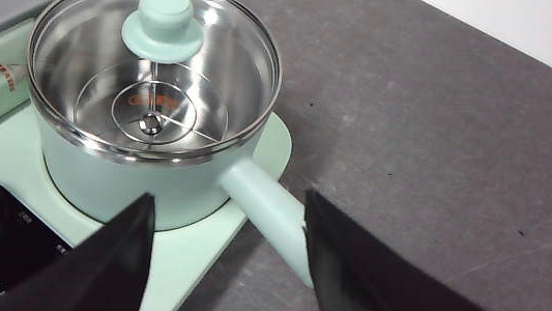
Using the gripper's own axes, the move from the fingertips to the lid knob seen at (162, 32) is 1.5 in left, 0.4 in up and 6.2 in forward.
